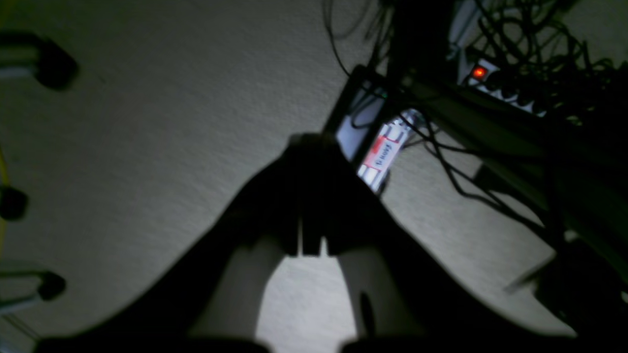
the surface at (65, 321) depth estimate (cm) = 87.5
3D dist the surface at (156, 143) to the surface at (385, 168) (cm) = 50.2
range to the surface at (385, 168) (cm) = 62.5
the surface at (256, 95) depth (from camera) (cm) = 56.9
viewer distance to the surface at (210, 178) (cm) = 64.0
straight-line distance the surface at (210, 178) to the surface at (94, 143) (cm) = 25.3
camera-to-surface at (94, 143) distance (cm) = 60.3
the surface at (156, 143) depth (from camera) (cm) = 60.4
